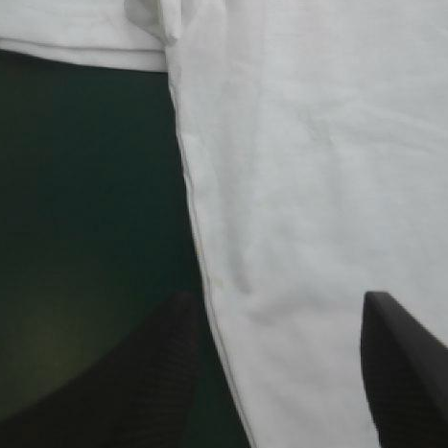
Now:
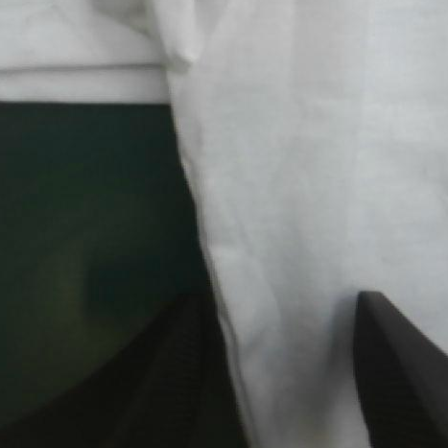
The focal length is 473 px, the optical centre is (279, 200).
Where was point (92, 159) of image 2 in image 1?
[119, 98]
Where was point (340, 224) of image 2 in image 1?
[253, 142]
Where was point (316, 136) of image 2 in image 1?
[242, 94]
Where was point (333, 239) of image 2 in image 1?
[249, 149]
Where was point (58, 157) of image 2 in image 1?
[100, 96]
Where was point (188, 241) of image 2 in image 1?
[168, 146]
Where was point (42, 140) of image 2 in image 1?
[92, 86]
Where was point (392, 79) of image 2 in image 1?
[283, 67]
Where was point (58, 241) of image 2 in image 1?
[94, 141]
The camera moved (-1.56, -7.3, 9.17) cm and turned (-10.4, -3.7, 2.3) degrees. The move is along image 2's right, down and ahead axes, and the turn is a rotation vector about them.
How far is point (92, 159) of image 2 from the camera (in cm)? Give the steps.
Match in image 1: (119, 98)
Lens distortion: small
Corrected for the turn = (119, 98) rotated by (10.4, 3.7, -2.3) degrees = (139, 13)
Shift in y = 13 - 159 = -146 px
Pixels from centre = 13 - 200 = -187 px
Depth = (focal length × move down - pixels from centre × move ahead) / shift = (473 × (-7.3) - (-187) × 9.17) / (-146) = (-3452.9 - (-1714.79)) / (-146) = -1738.11 / (-146) = 11.9 cm
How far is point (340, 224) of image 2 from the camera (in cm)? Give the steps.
Match in image 1: (253, 142)
Lens distortion: small
Corrected for the turn = (253, 142) rotated by (10.4, 3.7, -2.3) degrees = (279, 53)
Shift in y = 53 - 224 = -171 px
Pixels from centre = 53 - 200 = -147 px
Depth = (focal length × move down - pixels from centre × move ahead) / shift = (473 × (-7.3) - (-147) × 9.17) / (-171) = (-3452.9 - (-1347.99)) / (-171) = -2104.91 / (-171) = 12.3 cm
